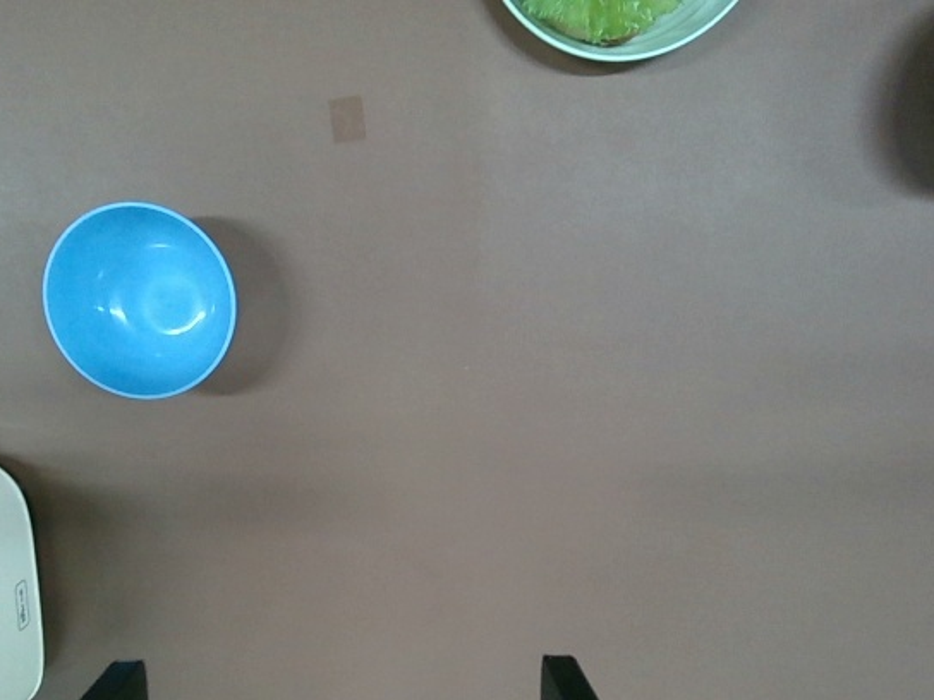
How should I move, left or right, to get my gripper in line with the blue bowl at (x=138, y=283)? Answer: Easy: left.
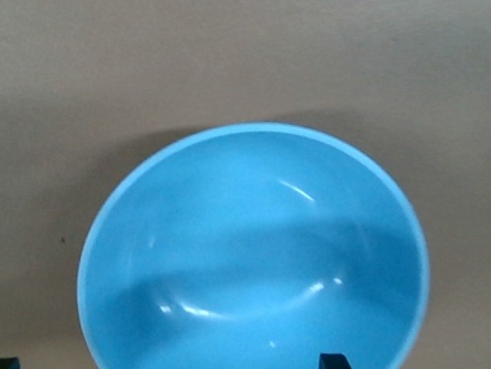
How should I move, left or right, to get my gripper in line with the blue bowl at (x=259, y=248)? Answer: Easy: right.
